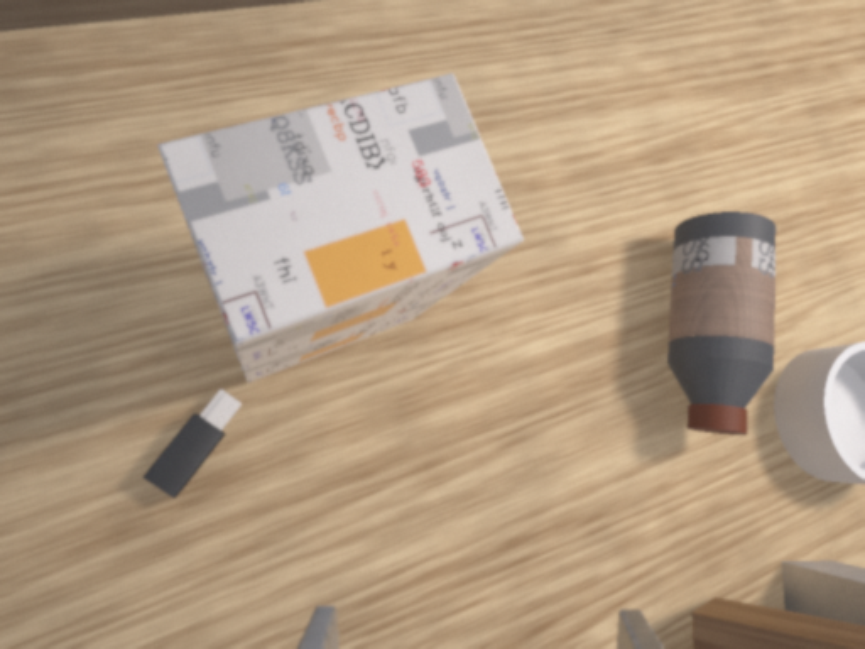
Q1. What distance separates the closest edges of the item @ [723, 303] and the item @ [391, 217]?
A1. Around 14.6 centimeters

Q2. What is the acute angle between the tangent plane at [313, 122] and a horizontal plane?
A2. Around 0°

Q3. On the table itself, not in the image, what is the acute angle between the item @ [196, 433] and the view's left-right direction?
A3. Around 55°

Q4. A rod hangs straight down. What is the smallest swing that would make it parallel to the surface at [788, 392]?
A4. Around 0°

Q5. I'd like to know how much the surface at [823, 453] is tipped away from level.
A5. Around 90°

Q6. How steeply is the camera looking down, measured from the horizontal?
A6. Around 71°

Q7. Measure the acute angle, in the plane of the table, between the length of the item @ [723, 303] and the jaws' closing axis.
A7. Around 82°

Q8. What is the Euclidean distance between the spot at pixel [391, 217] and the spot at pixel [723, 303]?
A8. Around 22.3 centimeters

